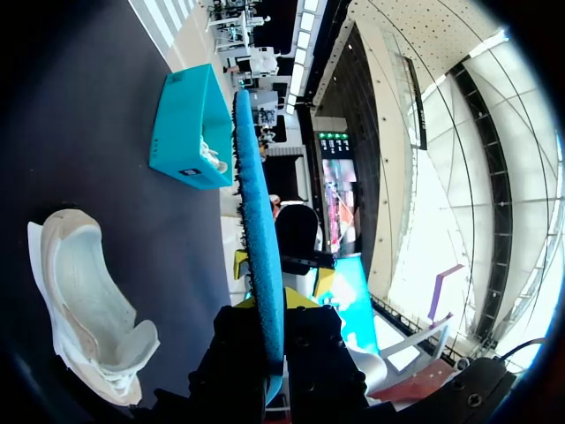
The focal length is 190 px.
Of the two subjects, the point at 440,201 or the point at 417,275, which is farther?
the point at 417,275

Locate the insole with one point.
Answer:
(262,221)

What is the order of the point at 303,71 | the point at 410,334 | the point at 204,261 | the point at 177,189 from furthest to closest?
1. the point at 303,71
2. the point at 410,334
3. the point at 204,261
4. the point at 177,189

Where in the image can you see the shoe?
[84,300]

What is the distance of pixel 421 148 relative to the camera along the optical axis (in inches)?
164.63

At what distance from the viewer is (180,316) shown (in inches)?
16.39

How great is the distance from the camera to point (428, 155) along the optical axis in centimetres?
389.6

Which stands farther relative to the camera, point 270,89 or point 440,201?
point 270,89

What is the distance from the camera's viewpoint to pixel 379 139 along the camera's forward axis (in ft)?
16.01

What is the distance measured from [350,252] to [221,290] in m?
6.62

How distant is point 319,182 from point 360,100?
3653 mm

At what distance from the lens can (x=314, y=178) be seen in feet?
23.77

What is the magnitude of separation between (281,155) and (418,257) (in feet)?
20.41

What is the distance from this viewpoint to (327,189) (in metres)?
7.01

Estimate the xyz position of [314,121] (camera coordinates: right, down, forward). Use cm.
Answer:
(146.2, -405.7, 717.2)

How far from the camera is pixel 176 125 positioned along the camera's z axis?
0.35 metres

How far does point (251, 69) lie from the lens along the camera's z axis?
463.0 cm

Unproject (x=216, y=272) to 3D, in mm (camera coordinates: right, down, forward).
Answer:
(-300, 264, 819)

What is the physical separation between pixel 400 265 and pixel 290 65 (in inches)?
305.46
